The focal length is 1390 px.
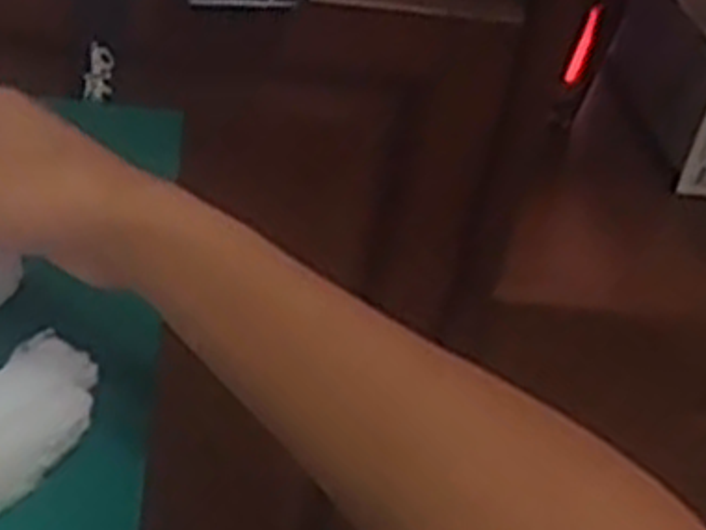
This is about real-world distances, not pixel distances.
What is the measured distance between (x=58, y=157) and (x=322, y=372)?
0.444 ft

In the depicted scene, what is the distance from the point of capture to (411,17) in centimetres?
83.6

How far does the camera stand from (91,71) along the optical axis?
2.611ft

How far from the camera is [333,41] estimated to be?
839 mm

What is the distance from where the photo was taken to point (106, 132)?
76.4 centimetres

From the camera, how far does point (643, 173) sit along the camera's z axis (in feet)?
3.749

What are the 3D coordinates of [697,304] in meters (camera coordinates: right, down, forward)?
(0.240, 0.027, 1.006)

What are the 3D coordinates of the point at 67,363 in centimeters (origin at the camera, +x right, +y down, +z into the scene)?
(-12.0, 4.2, 57.7)

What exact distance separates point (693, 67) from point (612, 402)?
0.272 metres

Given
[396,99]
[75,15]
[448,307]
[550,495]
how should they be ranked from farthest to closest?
[448,307] → [396,99] → [75,15] → [550,495]

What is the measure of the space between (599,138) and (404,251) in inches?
10.90

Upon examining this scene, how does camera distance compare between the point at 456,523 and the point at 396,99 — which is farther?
the point at 396,99

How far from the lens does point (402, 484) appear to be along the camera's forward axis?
47.0 cm

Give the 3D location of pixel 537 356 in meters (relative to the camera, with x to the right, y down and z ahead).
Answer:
(0.135, 0.067, 1.045)

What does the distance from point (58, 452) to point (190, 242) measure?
0.106 m

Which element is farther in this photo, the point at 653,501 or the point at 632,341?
the point at 632,341

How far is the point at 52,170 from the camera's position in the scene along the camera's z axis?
523mm

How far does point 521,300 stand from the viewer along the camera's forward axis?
99.0 centimetres

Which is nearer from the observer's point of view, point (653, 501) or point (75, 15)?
point (653, 501)

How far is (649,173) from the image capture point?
114.8 centimetres

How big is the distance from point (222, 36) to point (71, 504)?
36.5cm

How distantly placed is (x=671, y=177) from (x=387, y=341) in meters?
0.710

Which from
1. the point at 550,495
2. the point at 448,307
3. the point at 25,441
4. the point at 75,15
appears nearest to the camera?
the point at 550,495
